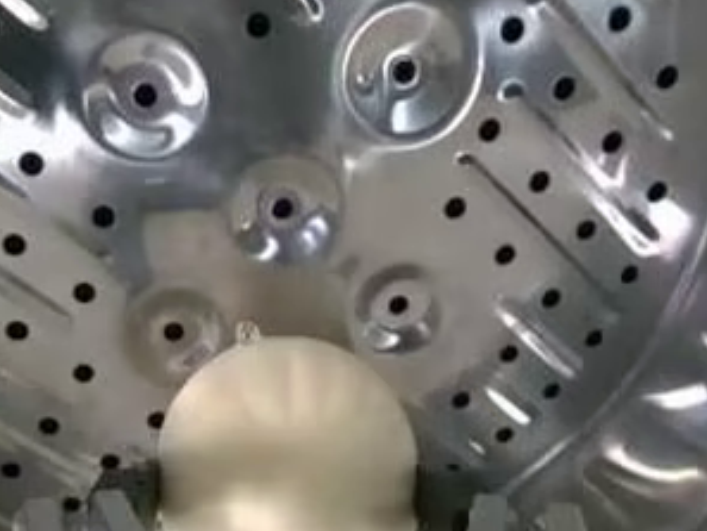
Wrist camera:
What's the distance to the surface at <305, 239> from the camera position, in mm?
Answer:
238
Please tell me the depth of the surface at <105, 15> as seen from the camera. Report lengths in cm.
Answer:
19.9
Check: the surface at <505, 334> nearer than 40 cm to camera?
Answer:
Yes.
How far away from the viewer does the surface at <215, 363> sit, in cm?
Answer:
22.9
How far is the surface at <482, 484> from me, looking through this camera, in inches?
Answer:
11.4
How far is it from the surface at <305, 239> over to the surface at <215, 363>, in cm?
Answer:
4.6
